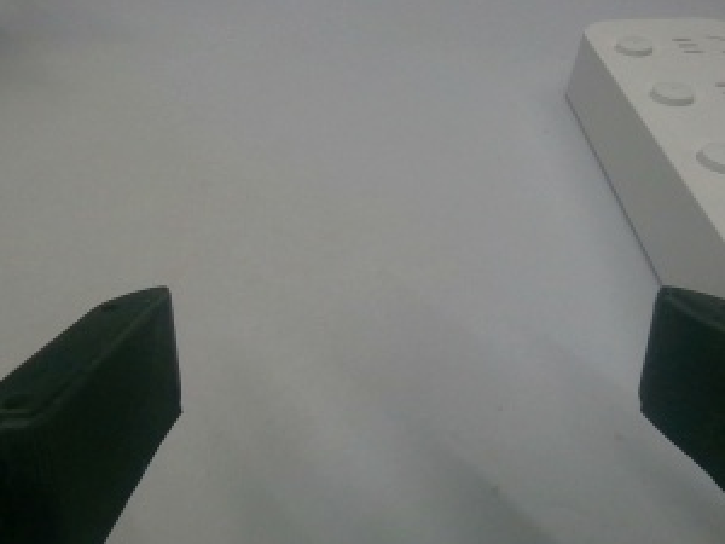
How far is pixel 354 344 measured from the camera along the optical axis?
0.156 metres

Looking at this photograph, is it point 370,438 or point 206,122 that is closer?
point 370,438

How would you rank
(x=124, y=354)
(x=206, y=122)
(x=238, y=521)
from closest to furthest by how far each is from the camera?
(x=124, y=354)
(x=238, y=521)
(x=206, y=122)

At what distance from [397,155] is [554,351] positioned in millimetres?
110

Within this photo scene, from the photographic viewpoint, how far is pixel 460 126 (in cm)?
23.9

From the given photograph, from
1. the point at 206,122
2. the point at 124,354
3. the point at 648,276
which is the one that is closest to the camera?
the point at 124,354

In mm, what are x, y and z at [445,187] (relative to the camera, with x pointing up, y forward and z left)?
(33, 208, -33)

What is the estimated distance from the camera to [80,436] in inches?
2.37

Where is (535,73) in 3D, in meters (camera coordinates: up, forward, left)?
(0.103, 0.273, -0.089)

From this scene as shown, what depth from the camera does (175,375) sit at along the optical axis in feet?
0.284

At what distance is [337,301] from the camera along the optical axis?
0.549ft

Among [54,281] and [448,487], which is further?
[54,281]

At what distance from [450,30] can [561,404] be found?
0.253 meters

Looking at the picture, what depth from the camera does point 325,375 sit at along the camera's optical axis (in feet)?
0.486

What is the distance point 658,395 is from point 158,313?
8.2 cm

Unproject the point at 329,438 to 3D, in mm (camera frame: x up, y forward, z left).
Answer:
(-43, 134, 8)

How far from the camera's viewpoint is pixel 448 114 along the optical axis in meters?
0.247

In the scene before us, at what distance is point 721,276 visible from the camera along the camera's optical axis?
139 mm

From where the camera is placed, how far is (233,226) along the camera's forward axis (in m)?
0.195

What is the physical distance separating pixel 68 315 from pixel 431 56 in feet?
0.740

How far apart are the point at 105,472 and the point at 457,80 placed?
253 mm

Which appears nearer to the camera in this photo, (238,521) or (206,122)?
(238,521)

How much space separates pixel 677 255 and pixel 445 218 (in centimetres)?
7.5
